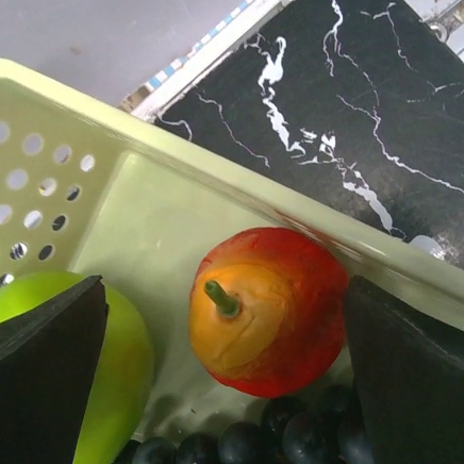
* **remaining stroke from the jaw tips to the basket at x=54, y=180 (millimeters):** 56
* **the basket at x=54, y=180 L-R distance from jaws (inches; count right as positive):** -3
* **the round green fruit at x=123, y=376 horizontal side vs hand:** left
